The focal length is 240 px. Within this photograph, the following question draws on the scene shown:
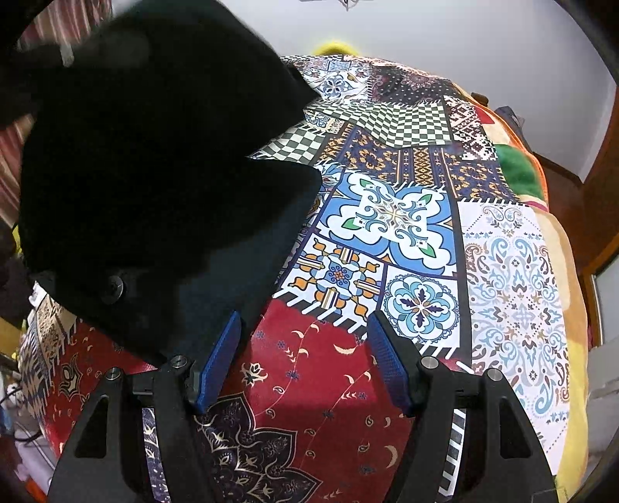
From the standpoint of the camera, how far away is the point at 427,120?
36.5 centimetres

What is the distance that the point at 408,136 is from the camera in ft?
1.174

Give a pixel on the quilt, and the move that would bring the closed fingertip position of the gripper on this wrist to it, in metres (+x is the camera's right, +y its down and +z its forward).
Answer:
[406,216], offset (0.108, -0.078, 0.100)

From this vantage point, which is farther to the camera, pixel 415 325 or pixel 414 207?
pixel 414 207

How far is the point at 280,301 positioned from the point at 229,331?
51mm

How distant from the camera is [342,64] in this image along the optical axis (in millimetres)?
548

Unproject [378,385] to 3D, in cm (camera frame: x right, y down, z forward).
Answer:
(4.4, 7.4, 11.7)

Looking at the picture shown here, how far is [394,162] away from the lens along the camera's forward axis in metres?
0.316

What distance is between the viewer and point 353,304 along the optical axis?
0.155m

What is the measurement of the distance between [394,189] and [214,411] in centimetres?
28.1

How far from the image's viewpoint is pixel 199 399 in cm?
6.1

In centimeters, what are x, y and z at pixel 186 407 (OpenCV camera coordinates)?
(-3.5, 4.6, 5.6)

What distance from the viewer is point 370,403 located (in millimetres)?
109

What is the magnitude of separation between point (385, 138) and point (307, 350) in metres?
0.375

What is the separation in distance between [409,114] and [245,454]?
0.560 metres

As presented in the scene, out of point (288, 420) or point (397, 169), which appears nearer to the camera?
point (288, 420)

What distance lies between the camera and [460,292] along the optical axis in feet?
0.516

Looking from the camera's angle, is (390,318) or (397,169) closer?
(390,318)
